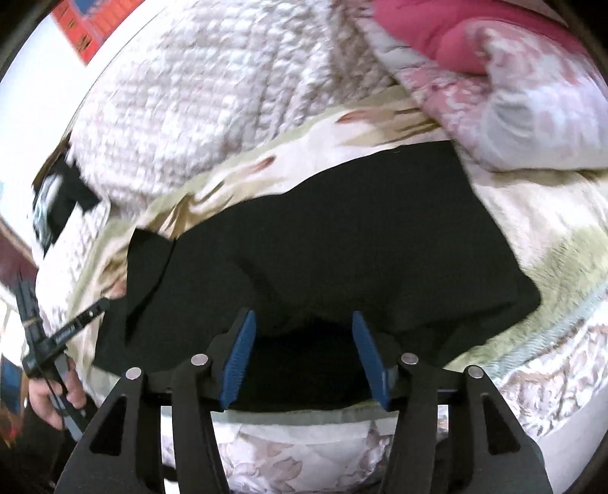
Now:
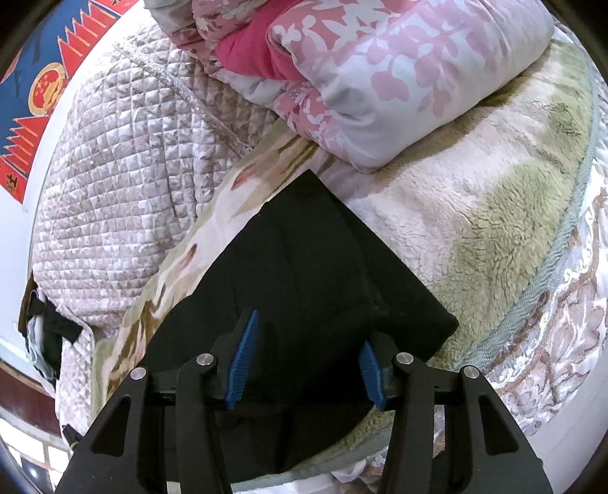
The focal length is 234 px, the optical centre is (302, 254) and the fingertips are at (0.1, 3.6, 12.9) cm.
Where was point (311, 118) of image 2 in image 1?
[451, 102]
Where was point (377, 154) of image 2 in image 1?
[507, 160]
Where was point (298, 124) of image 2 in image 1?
[430, 100]
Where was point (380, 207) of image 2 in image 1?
[497, 199]
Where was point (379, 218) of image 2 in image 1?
[496, 206]
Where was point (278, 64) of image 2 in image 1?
[447, 48]
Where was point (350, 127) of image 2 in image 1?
[503, 129]
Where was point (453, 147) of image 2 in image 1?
[552, 188]
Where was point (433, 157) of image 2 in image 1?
[541, 186]
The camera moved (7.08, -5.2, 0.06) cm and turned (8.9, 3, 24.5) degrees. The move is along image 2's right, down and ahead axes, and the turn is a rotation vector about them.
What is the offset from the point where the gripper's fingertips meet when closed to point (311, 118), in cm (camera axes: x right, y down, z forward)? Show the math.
In image 1: (451, 102)
Lens distortion: too large to triangulate
Depth by eye ≈ 22.3 cm
Right of the camera ≈ 1.0 cm
Down from the camera ≈ -14.7 cm
Offset = (right, down, depth) - fingertips = (1.0, -14.7, 22.3) - (0.1, 3.6, 12.9) = (0.9, -18.3, 9.4) cm
Would closing now pinch that exact spot? no
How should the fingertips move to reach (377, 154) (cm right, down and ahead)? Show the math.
In image 1: (507, 160)
Lens distortion: too large to triangulate
Depth by eye ≈ 15.5 cm
Right of the camera ≈ 5.5 cm
Down from the camera ≈ -7.4 cm
Offset = (right, down, depth) - fingertips = (5.5, -7.4, 15.5) - (0.1, 3.6, 12.9) = (5.4, -11.0, 2.6) cm
Would closing now pinch that exact spot? no
